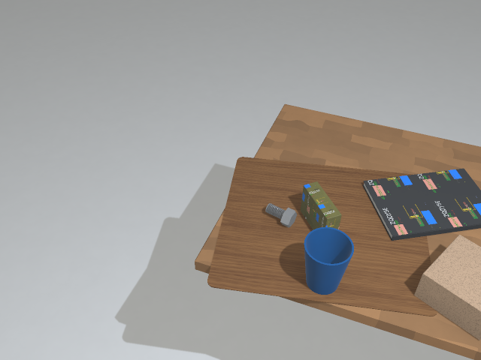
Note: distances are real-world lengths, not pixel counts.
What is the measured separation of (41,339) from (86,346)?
0.147 meters

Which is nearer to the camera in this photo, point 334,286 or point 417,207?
point 334,286

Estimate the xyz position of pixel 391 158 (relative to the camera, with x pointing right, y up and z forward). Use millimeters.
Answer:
(331, 47, 1108)

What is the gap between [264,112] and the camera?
246.9 cm

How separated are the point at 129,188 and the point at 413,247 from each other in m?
1.383

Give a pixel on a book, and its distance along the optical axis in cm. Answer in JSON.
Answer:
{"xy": [426, 203], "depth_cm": 98.7}

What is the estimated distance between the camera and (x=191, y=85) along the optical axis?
8.679 feet

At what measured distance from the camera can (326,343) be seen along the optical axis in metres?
1.563

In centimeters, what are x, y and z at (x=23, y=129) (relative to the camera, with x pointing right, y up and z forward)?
(-100.9, 23.6, 235.8)

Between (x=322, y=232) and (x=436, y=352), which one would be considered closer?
(x=322, y=232)

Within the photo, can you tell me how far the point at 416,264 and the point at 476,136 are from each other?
167.2cm

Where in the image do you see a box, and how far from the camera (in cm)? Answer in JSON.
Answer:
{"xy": [319, 208], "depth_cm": 89.9}

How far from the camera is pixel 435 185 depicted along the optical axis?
102.5cm

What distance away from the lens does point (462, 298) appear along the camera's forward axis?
0.769m

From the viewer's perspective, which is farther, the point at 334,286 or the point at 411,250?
the point at 411,250

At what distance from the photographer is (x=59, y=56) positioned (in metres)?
2.858

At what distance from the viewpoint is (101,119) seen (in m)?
2.417

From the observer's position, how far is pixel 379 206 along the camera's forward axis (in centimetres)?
98.0

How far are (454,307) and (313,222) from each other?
10.80 inches
